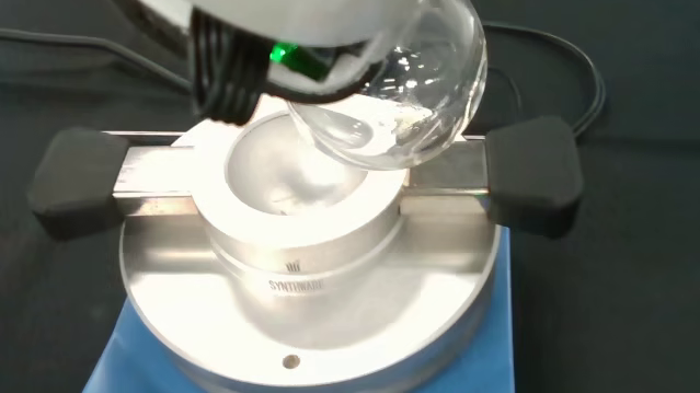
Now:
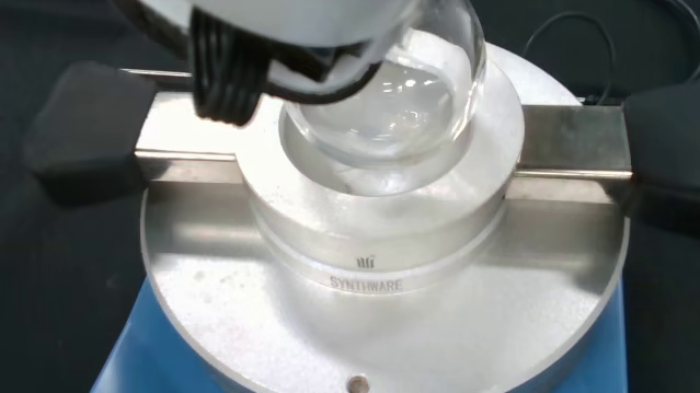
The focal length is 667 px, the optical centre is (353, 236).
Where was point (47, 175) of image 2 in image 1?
[45, 215]
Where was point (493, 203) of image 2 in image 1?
[390, 216]
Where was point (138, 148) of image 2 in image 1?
[115, 190]
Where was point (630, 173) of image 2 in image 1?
[487, 189]
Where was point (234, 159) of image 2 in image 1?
[190, 195]
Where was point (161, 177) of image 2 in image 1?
[135, 213]
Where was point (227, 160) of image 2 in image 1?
[184, 196]
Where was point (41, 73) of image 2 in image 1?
[30, 140]
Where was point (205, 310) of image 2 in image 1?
[172, 313]
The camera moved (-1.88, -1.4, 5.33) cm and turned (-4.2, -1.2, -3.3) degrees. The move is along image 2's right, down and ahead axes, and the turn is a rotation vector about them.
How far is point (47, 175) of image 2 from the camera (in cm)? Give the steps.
In image 1: (45, 215)
Lens distortion: small
Without the rotation = (45, 215) rotated by (4.2, 1.2, 3.3) degrees = (63, 149)
Shift in y = 149 - 175 = -26 px
Pixels from centre = 149 - 236 = -87 px
Depth = (focal length * move down - pixels from centre * move ahead) / shift = (667 * (-1.4) - (-87) * 5.33) / (-26) = (-933.8 - (-463.71)) / (-26) = -470.09 / (-26) = 18.1 cm
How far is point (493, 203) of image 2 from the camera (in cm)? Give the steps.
In image 1: (390, 216)
Lens distortion: small
Without the rotation = (390, 216) rotated by (4.2, 1.2, 3.3) degrees = (407, 169)
Shift in x = 407 - 493 = -86 px
Pixels from centre = 407 - 353 = 54 px
Depth = (focal length * move right - pixels from centre * move ahead) / shift = (667 * (-1.88) - 54 * 5.33) / (-86) = (-1253.96 - 287.82) / (-86) = -1541.78 / (-86) = 17.9 cm
